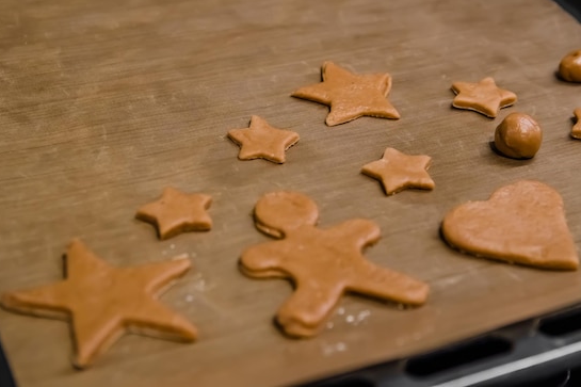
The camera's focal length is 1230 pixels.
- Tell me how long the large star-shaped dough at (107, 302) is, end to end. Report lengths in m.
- 0.079 metres.
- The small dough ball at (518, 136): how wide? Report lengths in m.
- 0.022 metres.
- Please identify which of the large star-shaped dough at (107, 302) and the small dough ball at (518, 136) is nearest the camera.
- The large star-shaped dough.
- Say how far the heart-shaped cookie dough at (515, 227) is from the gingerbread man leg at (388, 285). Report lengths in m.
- 0.071 metres.
